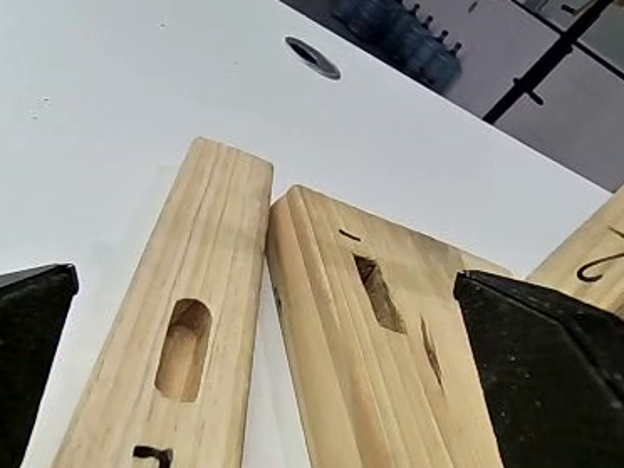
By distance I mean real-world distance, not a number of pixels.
The segment joining point column 274, row 32 and point column 428, row 458 has a length of 37.6cm.
Depth comparison of point column 67, row 292 and point column 212, row 326: the farther is point column 212, row 326.
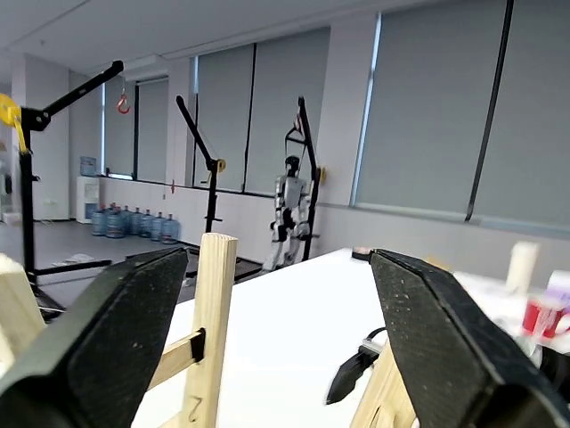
The segment joining point column 121, row 388 and point column 128, row 406 has a length of 0.7cm.
Depth comparison of point column 305, row 268 and point column 128, row 406: the farther is point column 305, row 268.
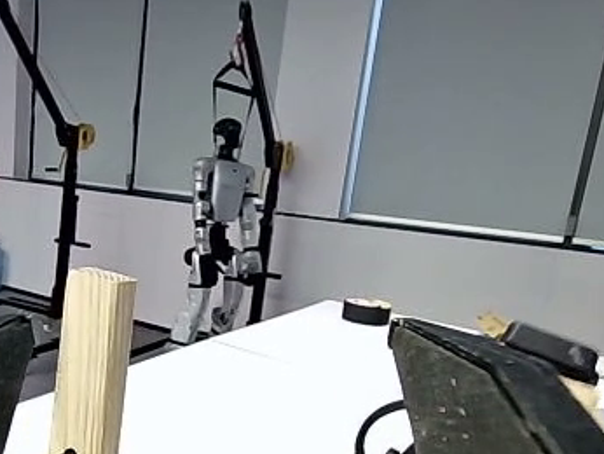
The segment joining point column 409, row 329 and point column 440, row 446 has a length of 2.1cm.
Depth comparison of point column 220, row 344 and point column 405, row 322: the farther is point column 220, row 344.
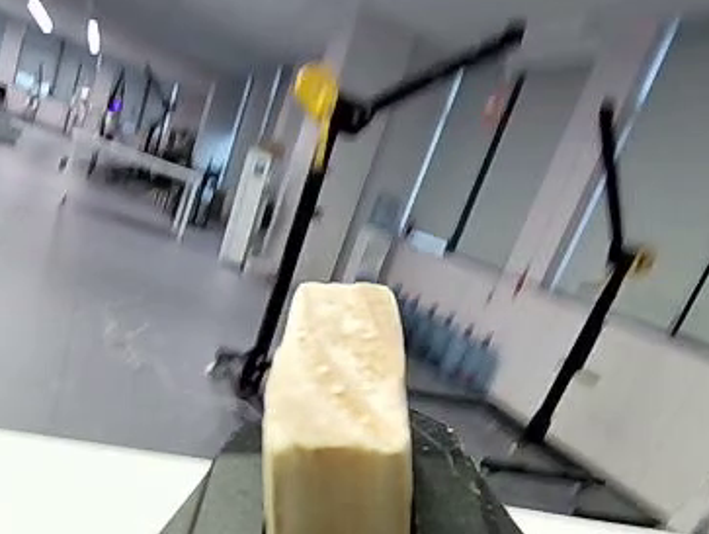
The segment joining point column 166, row 533 and point column 417, row 445 has a length of 3.2cm.
Depth comparison of point column 137, row 456 and point column 356, row 366: the farther is point column 137, row 456.
